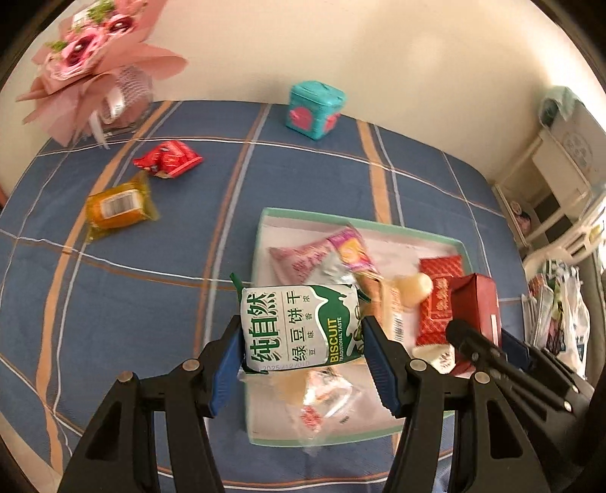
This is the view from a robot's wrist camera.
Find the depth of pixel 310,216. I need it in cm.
25.5 cm

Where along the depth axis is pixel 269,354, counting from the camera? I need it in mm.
99 mm

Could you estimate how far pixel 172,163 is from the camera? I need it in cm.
24.1 cm

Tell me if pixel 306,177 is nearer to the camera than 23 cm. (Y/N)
N

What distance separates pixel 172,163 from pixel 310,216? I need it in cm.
18.7 cm

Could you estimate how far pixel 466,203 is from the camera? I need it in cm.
39.3 cm

